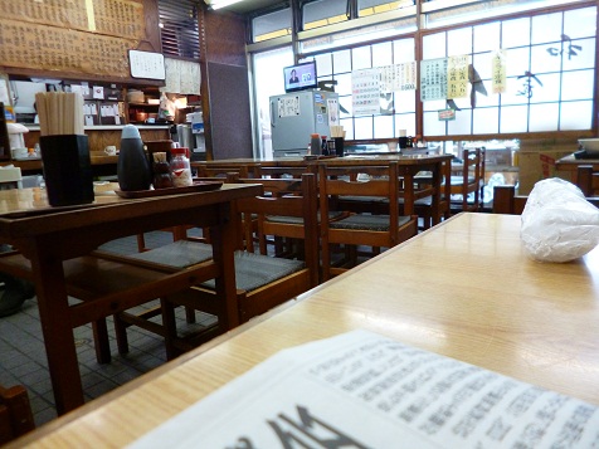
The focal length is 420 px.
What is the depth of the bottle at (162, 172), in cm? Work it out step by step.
Opposite edges: (158, 152), (163, 188)
True size ≈ 10.0 cm
Size in the image = sqrt((163 - 158)^2 + (188 - 152)^2) = 36 px
Depth = focal length * true size / size in the image = 420 * 10.0 / 36 = 116.7 cm
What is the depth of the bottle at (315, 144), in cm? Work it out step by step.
Opposite edges: (316, 133), (316, 155)
True size ≈ 18.2 cm
Size in the image = 155 - 133 = 22 px
Depth = focal length * true size / size in the image = 420 * 18.2 / 22 = 347.5 cm
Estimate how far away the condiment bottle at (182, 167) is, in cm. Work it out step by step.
Opposite edges: (177, 147), (183, 187)
True size ≈ 11.4 cm
Size in the image = sqrt((183 - 177)^2 + (187 - 147)^2) = 40 px
Depth = focal length * true size / size in the image = 420 * 11.4 / 40 = 119.7 cm
